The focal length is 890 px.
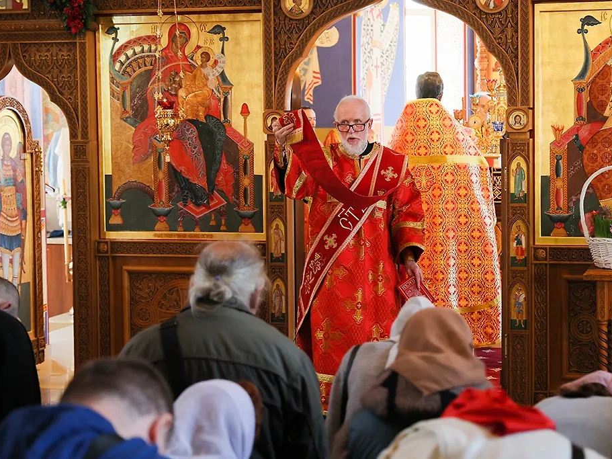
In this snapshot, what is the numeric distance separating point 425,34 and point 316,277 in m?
8.64

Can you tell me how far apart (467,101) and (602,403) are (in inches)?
435

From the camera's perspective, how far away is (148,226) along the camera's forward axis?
6.12m

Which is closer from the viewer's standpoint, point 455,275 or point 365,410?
point 365,410

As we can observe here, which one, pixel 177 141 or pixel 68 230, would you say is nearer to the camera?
pixel 177 141

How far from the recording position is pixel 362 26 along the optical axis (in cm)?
1017

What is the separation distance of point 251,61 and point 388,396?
403 cm

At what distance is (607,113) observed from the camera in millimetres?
5523

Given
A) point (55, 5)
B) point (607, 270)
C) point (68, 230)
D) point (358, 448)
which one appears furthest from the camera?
point (68, 230)

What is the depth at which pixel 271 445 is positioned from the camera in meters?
2.57

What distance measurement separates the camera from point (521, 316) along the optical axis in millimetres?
5570

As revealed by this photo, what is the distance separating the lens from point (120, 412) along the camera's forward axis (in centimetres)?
164

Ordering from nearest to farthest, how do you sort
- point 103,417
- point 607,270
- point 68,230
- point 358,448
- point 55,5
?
1. point 103,417
2. point 358,448
3. point 607,270
4. point 55,5
5. point 68,230

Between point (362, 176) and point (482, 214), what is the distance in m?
2.20

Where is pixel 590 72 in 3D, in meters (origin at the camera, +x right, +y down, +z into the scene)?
(1.77, -0.98, 5.53)

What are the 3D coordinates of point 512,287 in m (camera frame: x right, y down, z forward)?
(1.29, 0.37, 5.59)

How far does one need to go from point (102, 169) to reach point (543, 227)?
2.97m

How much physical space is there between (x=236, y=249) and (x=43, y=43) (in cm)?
398

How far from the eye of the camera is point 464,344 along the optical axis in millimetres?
2174

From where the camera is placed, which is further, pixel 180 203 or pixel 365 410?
pixel 180 203

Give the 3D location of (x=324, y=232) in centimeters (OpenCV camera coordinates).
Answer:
(10, 1, 493)

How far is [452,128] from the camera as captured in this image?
6703 mm

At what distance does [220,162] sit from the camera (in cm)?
601
